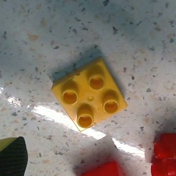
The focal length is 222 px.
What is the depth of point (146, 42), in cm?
12.5
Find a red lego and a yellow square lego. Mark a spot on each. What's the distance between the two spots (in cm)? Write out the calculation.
Red lego: pixel (174, 167), depth ≈ 12.0 cm
Yellow square lego: pixel (89, 93), depth ≈ 12.0 cm
Gap in the image plane ≈ 6.2 cm
Depth gap = 12.0 - 12.0 = 0.0 cm
Distance = √(gap in the image plane² + depth gap²) = √(6.2² + 0.0²) = 6.2 cm
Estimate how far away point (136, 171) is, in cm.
15.0
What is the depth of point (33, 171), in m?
0.142
